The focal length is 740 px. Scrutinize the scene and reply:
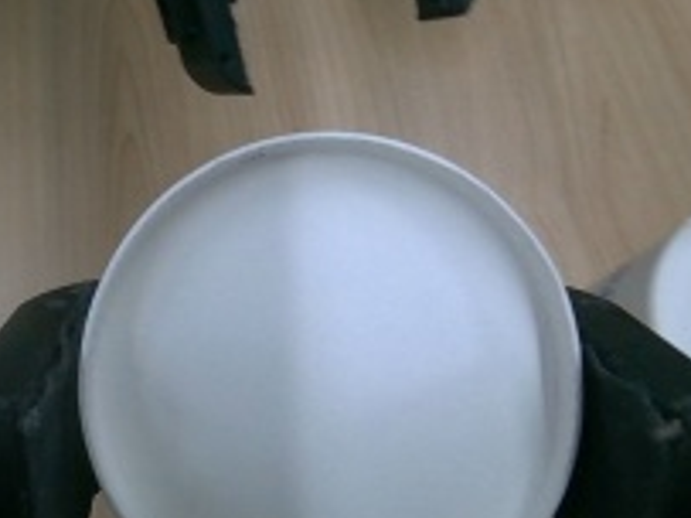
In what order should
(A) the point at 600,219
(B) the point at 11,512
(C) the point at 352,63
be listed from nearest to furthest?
(B) the point at 11,512
(A) the point at 600,219
(C) the point at 352,63

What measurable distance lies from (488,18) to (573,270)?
0.454 feet

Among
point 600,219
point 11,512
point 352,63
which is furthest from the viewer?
point 352,63

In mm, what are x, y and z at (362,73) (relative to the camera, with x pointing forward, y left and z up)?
(368, -7, 90)

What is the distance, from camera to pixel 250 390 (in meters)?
0.08

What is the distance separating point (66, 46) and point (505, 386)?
1.132 feet

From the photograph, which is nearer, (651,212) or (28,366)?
(28,366)

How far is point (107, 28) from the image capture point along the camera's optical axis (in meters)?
0.37

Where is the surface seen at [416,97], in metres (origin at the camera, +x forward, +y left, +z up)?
(0.365, -0.033, 0.077)

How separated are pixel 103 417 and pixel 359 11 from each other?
0.34 metres

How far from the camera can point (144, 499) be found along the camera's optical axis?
0.08 meters

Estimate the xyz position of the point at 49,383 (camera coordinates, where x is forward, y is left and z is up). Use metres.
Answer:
(0.071, 0.030, -0.013)

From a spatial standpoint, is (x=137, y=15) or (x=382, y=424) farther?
(x=137, y=15)

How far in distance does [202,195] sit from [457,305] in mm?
31

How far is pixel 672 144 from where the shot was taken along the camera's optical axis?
14.31 inches

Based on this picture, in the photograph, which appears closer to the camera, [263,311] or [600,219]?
[263,311]

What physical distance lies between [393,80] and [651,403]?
31.0 centimetres

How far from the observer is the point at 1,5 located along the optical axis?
372mm

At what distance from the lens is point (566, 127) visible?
36.3cm

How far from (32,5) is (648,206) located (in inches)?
12.45

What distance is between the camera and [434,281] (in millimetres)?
85

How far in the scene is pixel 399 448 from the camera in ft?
0.27

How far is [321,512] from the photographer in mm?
79
